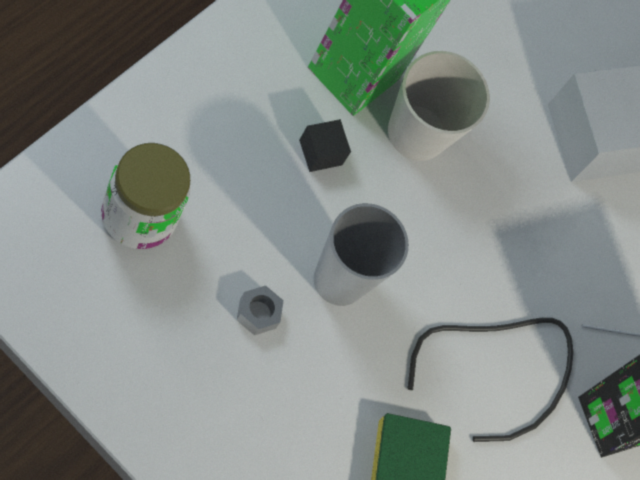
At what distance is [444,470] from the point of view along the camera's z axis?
1579 millimetres

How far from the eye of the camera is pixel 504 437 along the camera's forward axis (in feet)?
5.330

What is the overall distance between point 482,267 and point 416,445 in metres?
0.208

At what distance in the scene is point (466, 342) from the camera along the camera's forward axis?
65.17 inches

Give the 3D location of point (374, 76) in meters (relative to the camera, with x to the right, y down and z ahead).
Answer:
(0.052, -0.156, 1.629)

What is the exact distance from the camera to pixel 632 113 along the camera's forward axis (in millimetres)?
1700

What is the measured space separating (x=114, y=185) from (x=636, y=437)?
53.1cm

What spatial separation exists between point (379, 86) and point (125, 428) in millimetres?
420

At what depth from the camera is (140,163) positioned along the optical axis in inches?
60.33

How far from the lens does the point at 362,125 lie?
1710 millimetres

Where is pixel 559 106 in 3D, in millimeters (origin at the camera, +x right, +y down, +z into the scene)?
(245, -136, 1743)

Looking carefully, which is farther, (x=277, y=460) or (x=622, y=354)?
(x=622, y=354)

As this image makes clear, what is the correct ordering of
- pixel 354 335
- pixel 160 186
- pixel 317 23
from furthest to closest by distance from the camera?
1. pixel 317 23
2. pixel 354 335
3. pixel 160 186

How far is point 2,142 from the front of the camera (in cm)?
244.3

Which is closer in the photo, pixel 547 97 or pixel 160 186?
pixel 160 186

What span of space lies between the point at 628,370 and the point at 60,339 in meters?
0.519

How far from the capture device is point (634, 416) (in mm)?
1563
